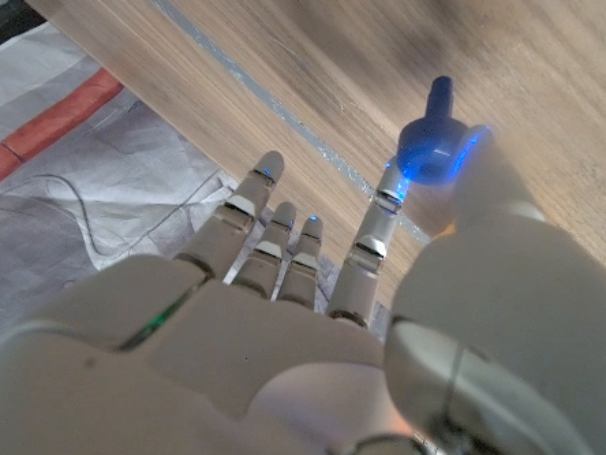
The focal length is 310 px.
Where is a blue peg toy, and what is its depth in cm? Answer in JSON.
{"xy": [436, 135], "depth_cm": 13.0}
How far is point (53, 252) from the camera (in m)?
0.407
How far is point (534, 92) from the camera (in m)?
0.150
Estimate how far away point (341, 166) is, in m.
0.294
